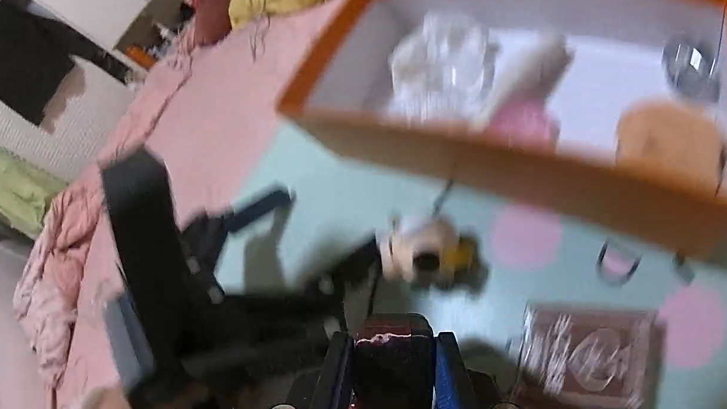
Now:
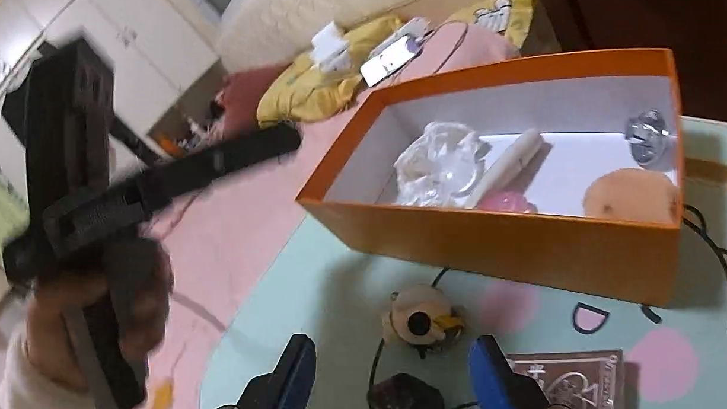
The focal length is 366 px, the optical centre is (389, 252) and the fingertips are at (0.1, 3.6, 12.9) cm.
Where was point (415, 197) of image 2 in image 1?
[415, 102]
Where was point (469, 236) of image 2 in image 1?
[481, 162]
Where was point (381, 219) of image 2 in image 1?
[375, 135]
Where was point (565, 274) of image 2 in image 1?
[595, 210]
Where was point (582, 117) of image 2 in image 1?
[611, 28]
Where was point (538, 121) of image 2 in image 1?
[558, 24]
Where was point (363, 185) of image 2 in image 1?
[351, 85]
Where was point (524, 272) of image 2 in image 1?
[548, 201]
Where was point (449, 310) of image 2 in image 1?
[458, 245]
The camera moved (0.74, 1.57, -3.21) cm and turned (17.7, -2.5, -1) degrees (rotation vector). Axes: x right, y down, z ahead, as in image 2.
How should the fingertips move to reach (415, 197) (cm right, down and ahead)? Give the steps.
In image 1: (415, 102)
Lens distortion: too large to triangulate
Depth: about 27.3 cm
Right of the camera = (x - centre x) * depth / focal length = (415 - 389) * 27.3 / 366 = 1.9 cm
Down from the camera = (y - centre y) * depth / focal length = (197 - 252) * 27.3 / 366 = -4.1 cm
Offset = (right, down, depth) - fingertips = (1.9, -4.1, 27.3) - (0.1, 3.6, 12.9) = (1.8, -7.7, 14.4) cm
Between the fingers? no
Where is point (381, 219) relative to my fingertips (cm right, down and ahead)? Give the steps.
In image 1: (375, 135)
Lens distortion: too large to triangulate
Depth: about 21.3 cm
Right of the camera = (x - centre x) * depth / focal length = (381 - 389) * 21.3 / 366 = -0.5 cm
Down from the camera = (y - centre y) * depth / focal length = (219 - 252) * 21.3 / 366 = -1.9 cm
Offset = (right, down, depth) - fingertips = (-0.5, -1.9, 21.3) - (0.1, 3.6, 12.9) = (-0.6, -5.5, 8.4) cm
Between the fingers? no
